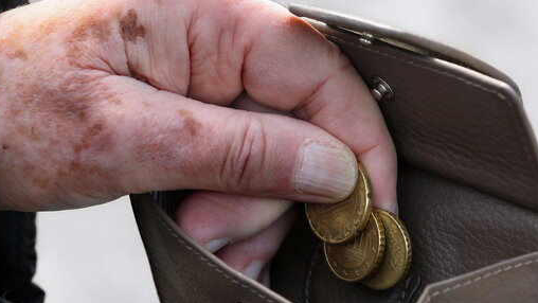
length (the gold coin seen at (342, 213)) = 0.021 m
